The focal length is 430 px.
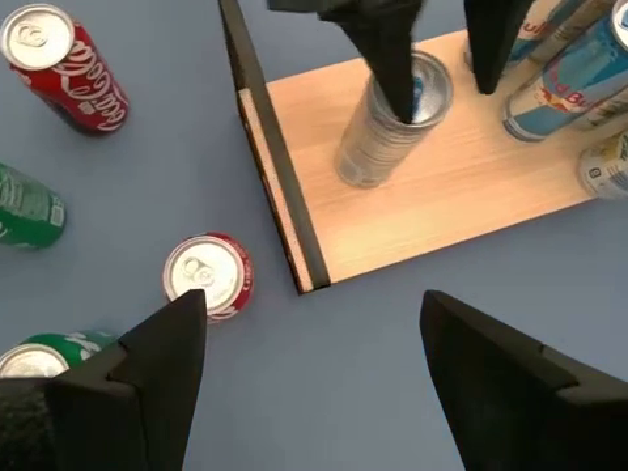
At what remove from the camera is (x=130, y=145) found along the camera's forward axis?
41.7cm

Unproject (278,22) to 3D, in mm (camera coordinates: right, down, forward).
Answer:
(-40, -231, 459)

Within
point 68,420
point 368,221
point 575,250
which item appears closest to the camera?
point 68,420

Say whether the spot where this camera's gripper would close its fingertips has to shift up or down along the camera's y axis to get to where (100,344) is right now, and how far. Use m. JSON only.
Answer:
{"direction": "down", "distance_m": 0.068}

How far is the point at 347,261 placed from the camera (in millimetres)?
381

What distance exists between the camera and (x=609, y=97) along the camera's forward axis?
333 millimetres

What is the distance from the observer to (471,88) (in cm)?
42.5

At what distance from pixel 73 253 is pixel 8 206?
94 mm

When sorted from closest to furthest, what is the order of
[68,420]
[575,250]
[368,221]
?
[68,420] < [368,221] < [575,250]

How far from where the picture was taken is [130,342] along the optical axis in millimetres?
71

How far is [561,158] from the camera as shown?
41.9 cm

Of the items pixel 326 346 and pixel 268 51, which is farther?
pixel 268 51

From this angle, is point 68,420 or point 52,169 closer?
point 68,420

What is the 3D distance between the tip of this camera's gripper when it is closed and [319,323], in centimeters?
29.6

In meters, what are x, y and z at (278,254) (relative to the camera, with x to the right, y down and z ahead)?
(-0.035, 0.018, 0.407)

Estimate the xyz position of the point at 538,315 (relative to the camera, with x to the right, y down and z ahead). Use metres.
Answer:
(0.211, 0.076, 0.417)

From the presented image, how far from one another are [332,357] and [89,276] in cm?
24.2

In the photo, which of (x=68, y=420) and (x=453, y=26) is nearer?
(x=68, y=420)

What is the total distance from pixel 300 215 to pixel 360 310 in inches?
7.61

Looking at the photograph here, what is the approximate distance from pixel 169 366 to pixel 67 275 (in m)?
0.377

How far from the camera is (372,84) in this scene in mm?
261

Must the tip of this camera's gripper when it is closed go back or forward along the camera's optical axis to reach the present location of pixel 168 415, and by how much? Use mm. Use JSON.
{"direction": "back", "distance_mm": 37}

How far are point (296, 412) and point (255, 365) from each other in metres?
0.055

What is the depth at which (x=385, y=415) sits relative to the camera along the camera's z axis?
1.245 feet

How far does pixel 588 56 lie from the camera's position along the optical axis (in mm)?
309

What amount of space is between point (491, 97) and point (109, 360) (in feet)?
1.446

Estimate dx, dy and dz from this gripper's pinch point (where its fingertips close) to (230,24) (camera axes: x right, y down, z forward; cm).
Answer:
(-5.3, -15.1, 15.0)
